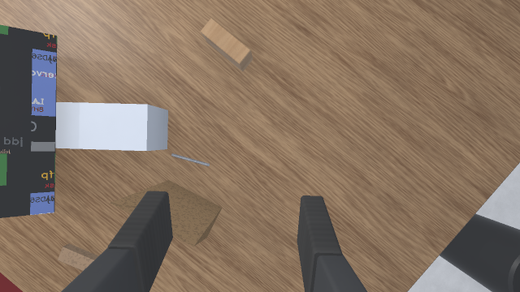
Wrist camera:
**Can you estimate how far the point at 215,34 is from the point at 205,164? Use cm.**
14.9 cm.

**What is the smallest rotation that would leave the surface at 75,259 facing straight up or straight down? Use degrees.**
1 deg.

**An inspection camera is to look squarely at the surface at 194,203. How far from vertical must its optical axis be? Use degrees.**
90 deg.

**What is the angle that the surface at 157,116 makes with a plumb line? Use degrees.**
0 deg.

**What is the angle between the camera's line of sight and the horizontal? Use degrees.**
87 deg.

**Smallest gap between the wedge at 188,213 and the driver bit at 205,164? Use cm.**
3.0 cm.

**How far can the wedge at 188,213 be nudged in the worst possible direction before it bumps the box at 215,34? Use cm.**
15.9 cm.

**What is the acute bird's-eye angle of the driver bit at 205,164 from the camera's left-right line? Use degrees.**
15 deg.

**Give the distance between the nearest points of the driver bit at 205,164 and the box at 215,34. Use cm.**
11.9 cm.

